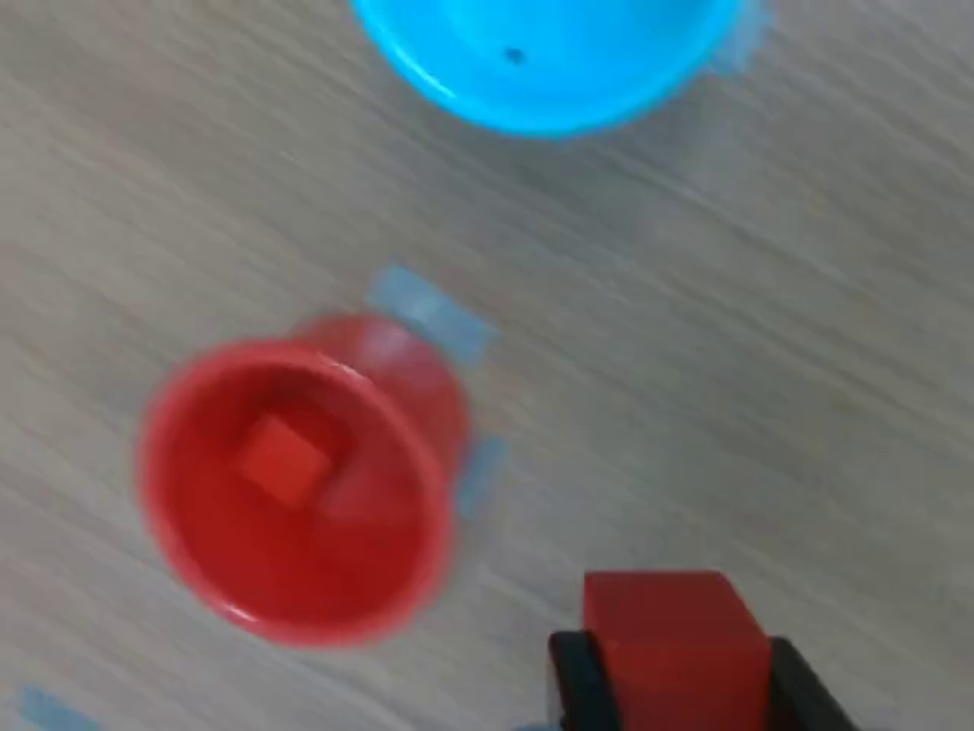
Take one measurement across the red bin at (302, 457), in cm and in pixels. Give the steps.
Actual span ≈ 9.5 cm
Edges: (140, 480), (454, 480)
Apparent span = 454 − 140 = 314 px
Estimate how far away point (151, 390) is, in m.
0.354
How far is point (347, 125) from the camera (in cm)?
31.0
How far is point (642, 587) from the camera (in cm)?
16.0
